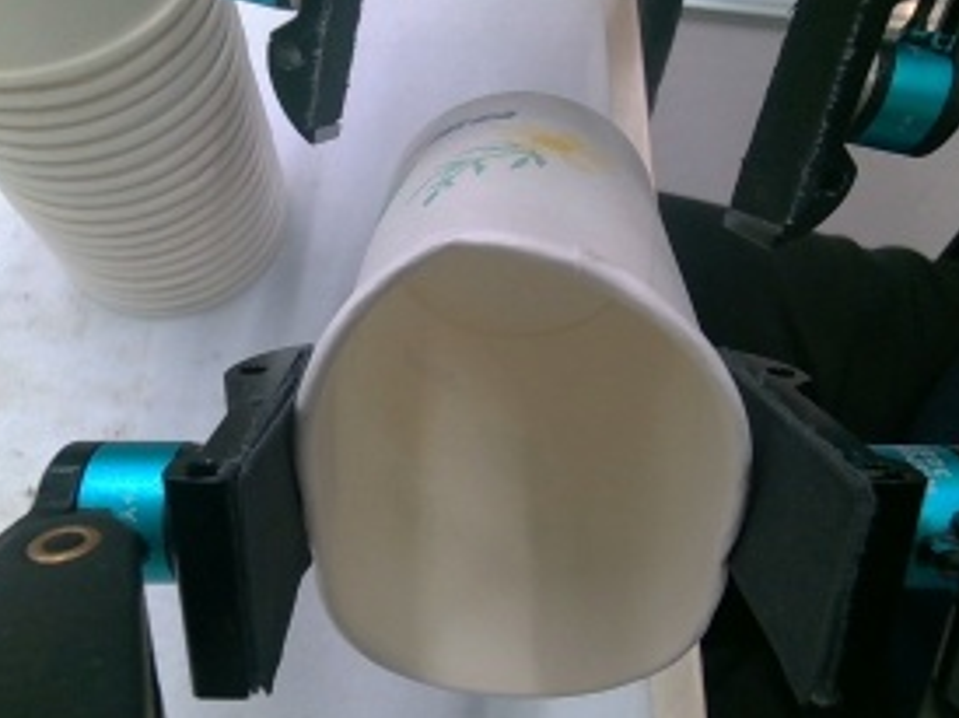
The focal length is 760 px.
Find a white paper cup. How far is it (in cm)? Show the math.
Location: (516, 225)
Endpoints: (299, 395), (736, 395)
Apparent size = 736 − 299 = 437 px
Actual size ≈ 4.8 cm
Distance from the camera = focal length × actual size / apparent size = 760 × 4.8 / 437 = 8.3 cm
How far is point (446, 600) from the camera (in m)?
0.099
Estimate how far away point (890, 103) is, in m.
0.109
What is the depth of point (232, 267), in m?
0.221
